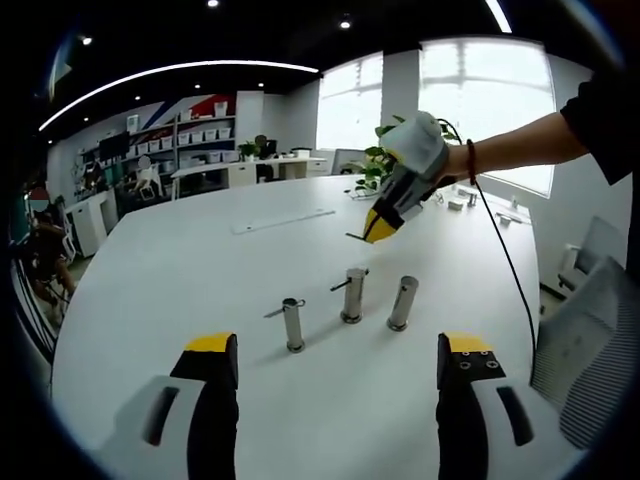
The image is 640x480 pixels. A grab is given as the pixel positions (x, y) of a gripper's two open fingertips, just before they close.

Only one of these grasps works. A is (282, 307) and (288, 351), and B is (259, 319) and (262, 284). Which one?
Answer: A

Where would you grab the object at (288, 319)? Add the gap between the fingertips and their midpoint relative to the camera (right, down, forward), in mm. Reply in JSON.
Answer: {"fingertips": [[252, 330], [315, 321]], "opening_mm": 60, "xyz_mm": [-45, 78, 184]}

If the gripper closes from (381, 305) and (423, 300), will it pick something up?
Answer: Yes

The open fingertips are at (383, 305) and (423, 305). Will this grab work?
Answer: Yes

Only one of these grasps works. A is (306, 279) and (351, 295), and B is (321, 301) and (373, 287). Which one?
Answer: B

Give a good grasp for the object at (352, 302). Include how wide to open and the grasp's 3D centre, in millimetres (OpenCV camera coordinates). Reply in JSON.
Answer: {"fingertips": [[328, 289], [378, 304]], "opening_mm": 59, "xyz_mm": [22, 59, 227]}

